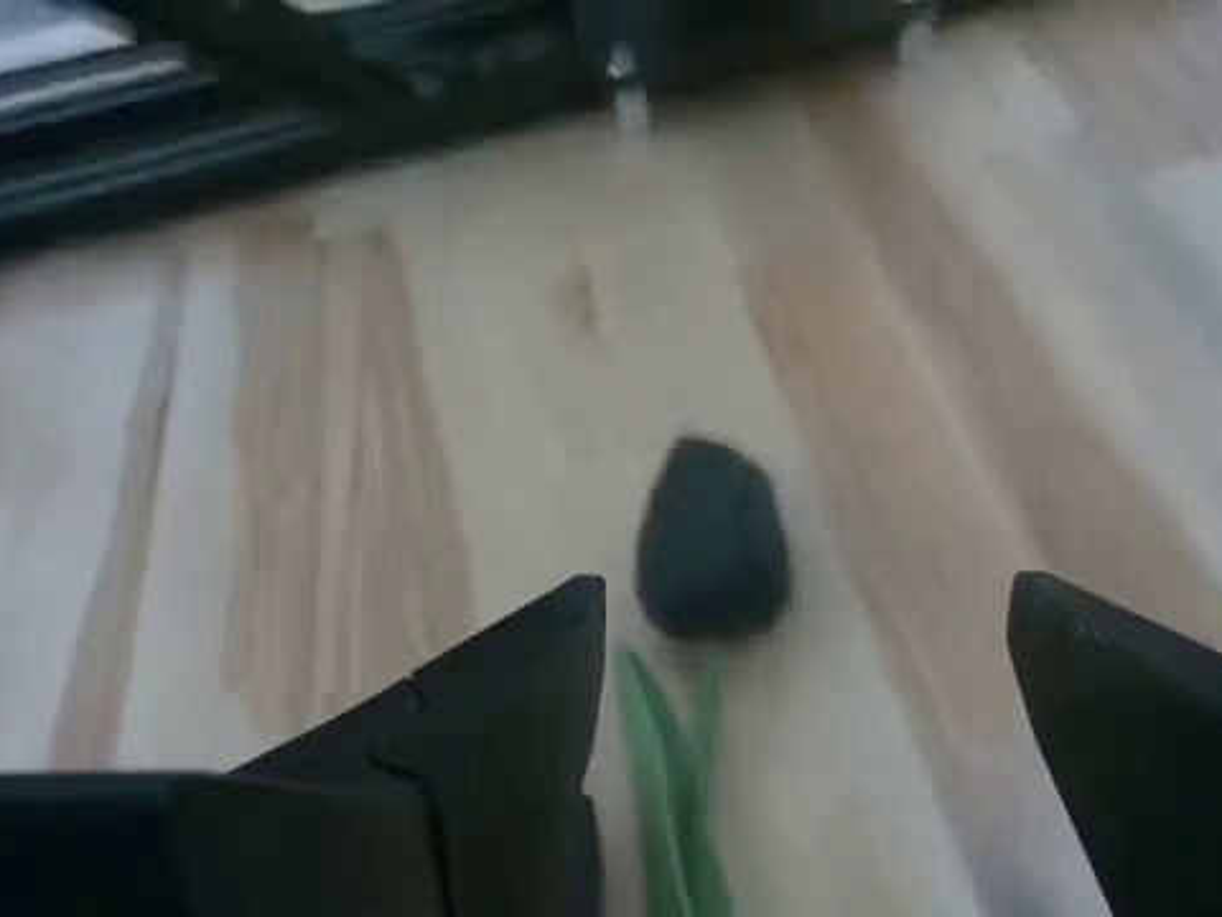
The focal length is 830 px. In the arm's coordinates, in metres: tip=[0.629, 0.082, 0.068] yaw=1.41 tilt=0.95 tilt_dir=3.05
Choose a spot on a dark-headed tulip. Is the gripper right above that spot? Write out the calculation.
Dark-headed tulip: pixel (714, 533)
Spot straight below the gripper: (815, 756)
Error right in the picture ≈ -0.020 m
Error up in the picture ≈ 0.040 m
Picture right, in the arm's axes = (cos(yaw), sin(yaw)) = (cos(1.41), sin(1.41)) = (0.160, 0.987)
Picture up, in the arm's axes = (-sin(yaw), cos(yaw)) = (-0.987, 0.160)
Move = error right · picture right + error up · picture up = -0.020 · (0.160, 0.987) + 0.040 · (-0.987, 0.160) = (-0.043, -0.013) m
Target = tip + move = (0.629, 0.082) + (-0.043, -0.013) = (0.586, 0.069) m
Length of the move = √((-0.043)² + (-0.013)²) = 0.045 m
Lined up (within 0.02 m)? 0.045 ≥ 0.02, so no
